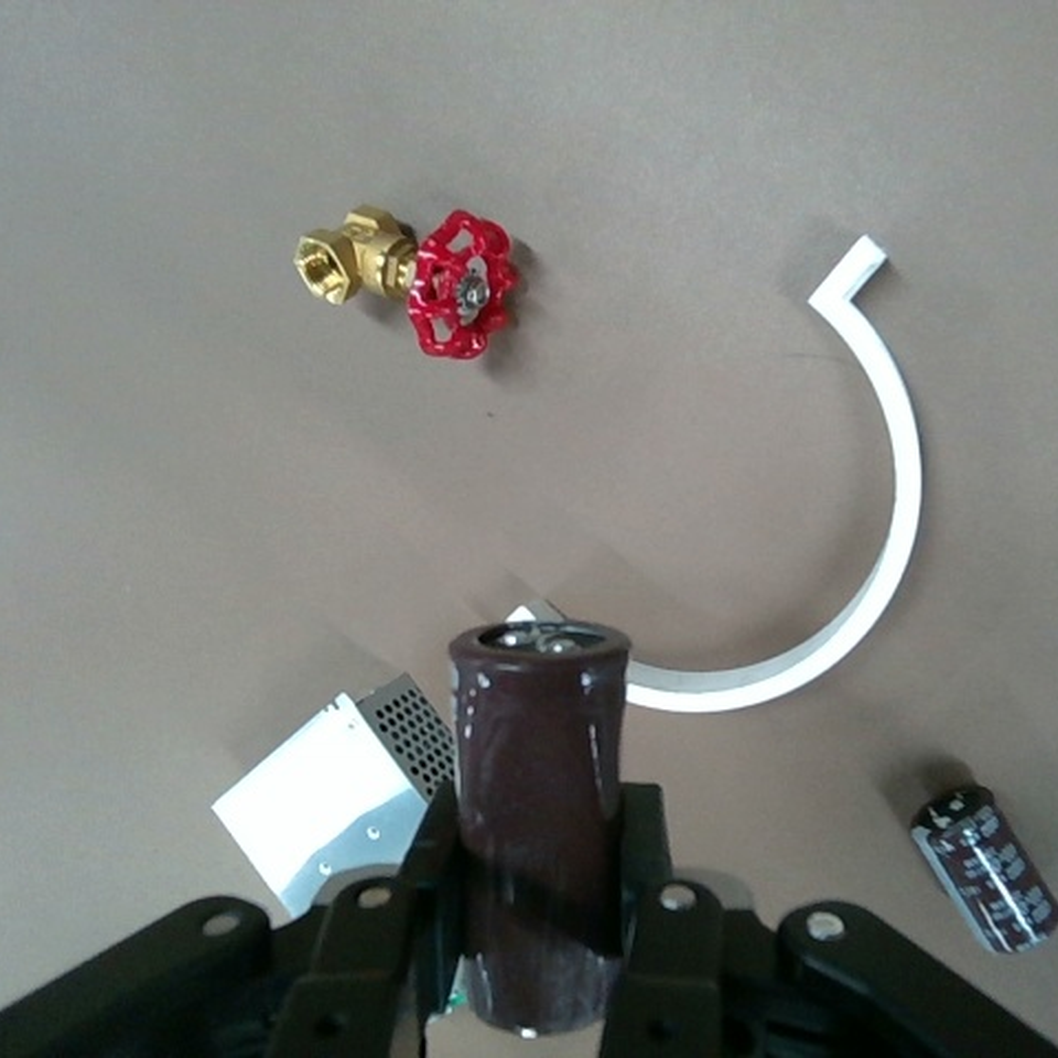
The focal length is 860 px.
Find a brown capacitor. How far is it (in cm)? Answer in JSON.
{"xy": [541, 688], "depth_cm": 12.7}
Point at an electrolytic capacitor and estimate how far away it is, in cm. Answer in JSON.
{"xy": [973, 849], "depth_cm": 27.5}
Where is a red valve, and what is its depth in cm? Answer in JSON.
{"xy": [463, 281], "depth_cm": 29.0}
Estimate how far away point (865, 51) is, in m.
0.269
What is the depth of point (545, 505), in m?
0.334
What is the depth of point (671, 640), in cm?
32.7
